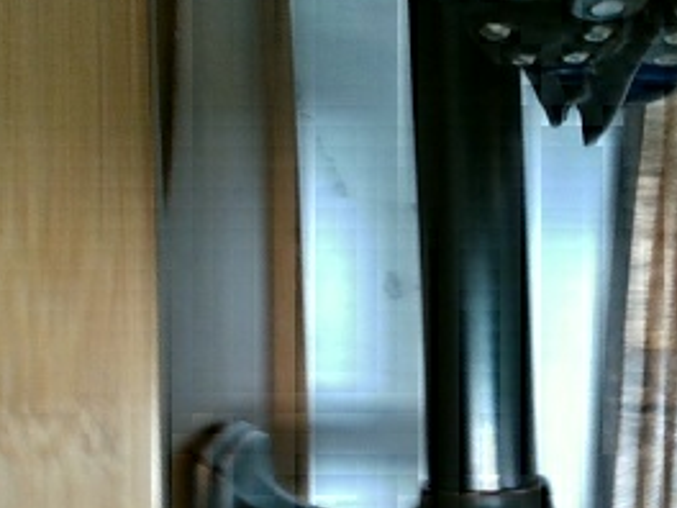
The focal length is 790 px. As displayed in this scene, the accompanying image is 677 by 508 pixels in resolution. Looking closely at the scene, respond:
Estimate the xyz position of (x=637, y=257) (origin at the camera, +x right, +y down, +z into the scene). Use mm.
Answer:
(79, 1, 203)

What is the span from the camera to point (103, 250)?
0.334ft

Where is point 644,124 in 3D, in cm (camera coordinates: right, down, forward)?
(8.1, -3.4, 20.4)

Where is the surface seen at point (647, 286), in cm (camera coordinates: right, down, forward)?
(8.1, 0.8, 20.2)

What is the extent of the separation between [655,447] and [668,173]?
0.07m

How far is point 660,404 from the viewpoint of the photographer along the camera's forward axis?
20.0 cm

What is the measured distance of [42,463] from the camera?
0.332ft

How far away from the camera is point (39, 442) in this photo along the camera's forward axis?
101mm

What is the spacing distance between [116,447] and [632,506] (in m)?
0.15

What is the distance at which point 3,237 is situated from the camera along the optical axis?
0.338 ft

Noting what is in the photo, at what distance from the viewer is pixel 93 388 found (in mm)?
101

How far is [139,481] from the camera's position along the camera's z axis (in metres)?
0.10

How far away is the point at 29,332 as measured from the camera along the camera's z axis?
102mm

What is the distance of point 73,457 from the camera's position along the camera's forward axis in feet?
0.33
